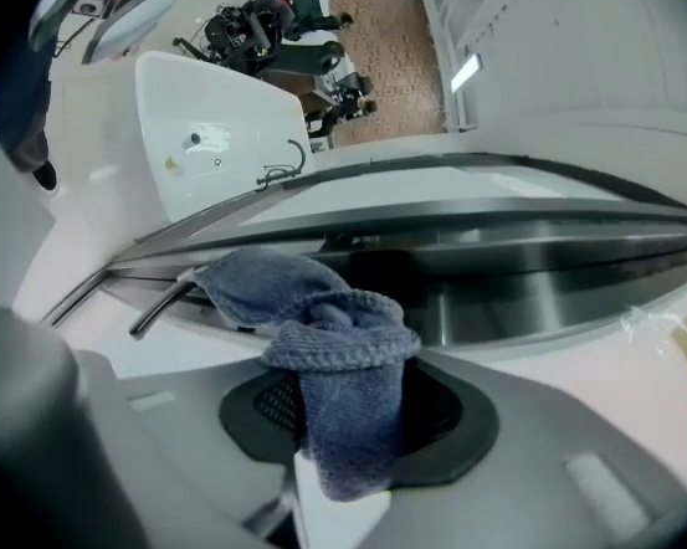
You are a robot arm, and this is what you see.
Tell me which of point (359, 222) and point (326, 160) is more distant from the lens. point (326, 160)
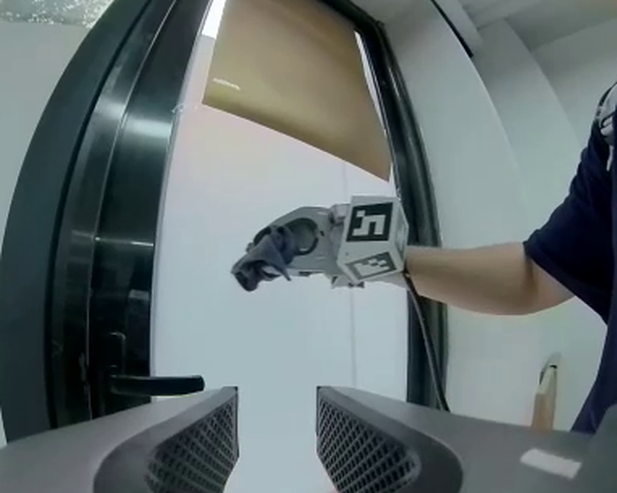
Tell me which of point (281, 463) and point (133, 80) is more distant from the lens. point (281, 463)
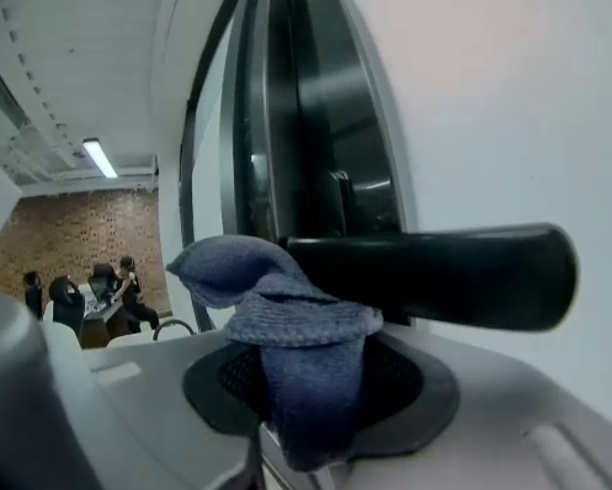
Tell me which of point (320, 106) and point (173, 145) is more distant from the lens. point (173, 145)
